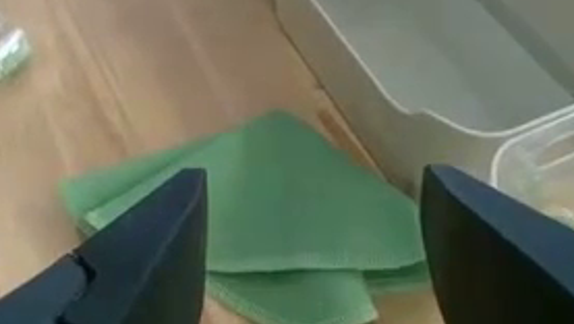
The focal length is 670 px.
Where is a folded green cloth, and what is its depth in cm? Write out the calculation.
Pixel: (249, 219)
Endpoints: (211, 297), (300, 121)
Span in the image = √((300 - 211)² + (297 - 121)²) = 197 px
True span ≈ 9.9 cm
Distance = focal length × true span / span in the image = 670 × 9.9 / 197 = 33.7 cm
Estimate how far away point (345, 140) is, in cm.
35.7
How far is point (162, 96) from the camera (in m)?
0.374
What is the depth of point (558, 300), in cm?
6.5
